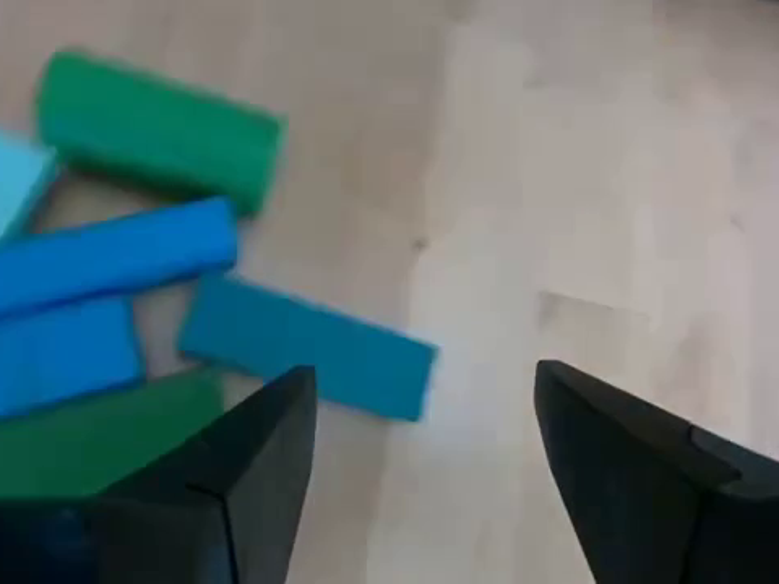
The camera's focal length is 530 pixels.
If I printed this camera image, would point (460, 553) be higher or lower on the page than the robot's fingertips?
Lower
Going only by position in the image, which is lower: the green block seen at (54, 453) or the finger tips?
The green block seen at (54, 453)
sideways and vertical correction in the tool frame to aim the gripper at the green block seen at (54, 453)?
0.088 metres to the left; 0.026 metres down
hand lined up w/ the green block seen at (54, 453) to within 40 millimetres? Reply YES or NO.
NO
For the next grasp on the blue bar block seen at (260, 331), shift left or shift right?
Left
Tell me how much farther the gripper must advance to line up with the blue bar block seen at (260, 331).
0.038 metres
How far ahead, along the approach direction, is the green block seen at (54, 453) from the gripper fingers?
0.010 metres
